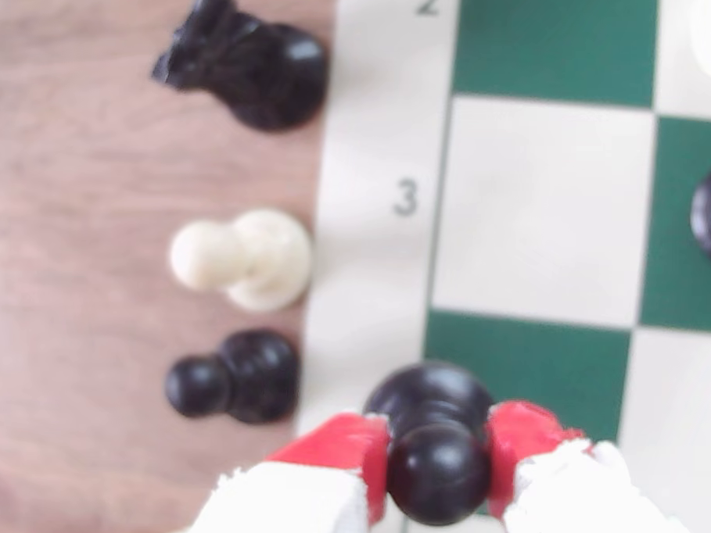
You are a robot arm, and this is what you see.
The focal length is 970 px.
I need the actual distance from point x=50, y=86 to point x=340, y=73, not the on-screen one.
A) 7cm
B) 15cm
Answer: A) 7cm
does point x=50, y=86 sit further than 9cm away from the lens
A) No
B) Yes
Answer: B) Yes
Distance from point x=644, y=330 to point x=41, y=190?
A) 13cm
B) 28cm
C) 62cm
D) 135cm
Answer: A) 13cm
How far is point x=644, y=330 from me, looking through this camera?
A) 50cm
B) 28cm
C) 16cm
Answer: C) 16cm
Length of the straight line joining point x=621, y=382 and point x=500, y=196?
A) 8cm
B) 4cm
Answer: B) 4cm
